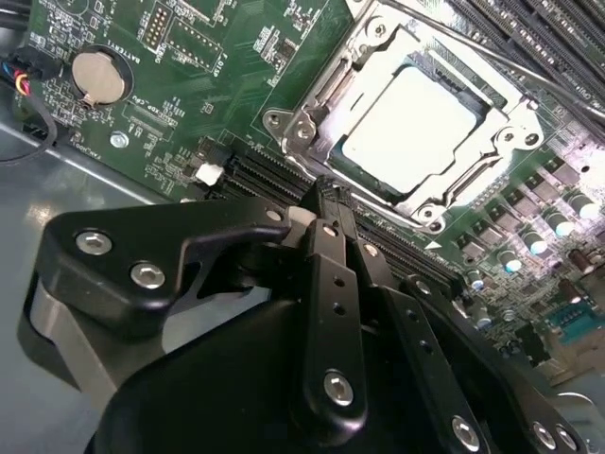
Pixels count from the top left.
What's the distance to point (93, 282) from the camera position? In centimetres, please. Leave out the unit.
6.5
What's nearer the camera in this picture, point (510, 321) or the green board @ (189, 104)?
green board @ (189, 104)
Give the depth of the socket @ (326, 94) relative to the camera. In centimetres, please. Leave out the unit.
14.4
Point (187, 255) is how far from the camera? In centimetres, please. Leave out the unit.
8.5
I'd like to know the distance between the socket @ (326, 94) and the green board @ (189, 104). In centimetres, please. Leave out the unit.
5.7
